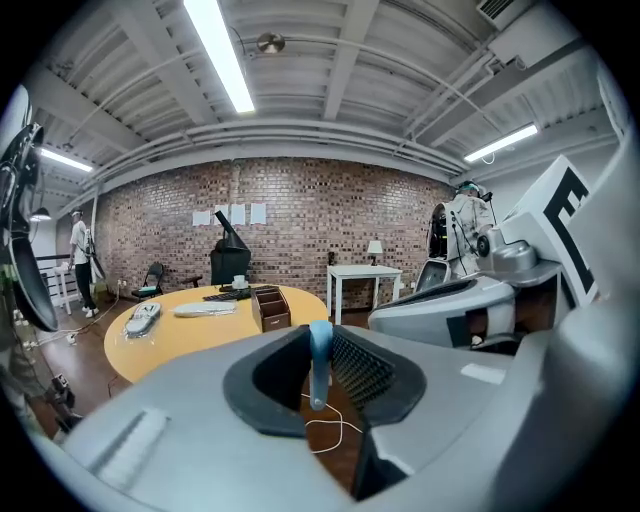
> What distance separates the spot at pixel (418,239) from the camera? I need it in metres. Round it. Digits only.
2.4
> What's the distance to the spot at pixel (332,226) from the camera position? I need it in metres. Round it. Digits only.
2.2
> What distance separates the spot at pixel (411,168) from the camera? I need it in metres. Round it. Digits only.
2.3
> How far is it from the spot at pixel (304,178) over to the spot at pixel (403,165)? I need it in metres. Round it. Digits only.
1.8
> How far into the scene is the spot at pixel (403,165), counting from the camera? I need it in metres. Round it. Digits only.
2.3
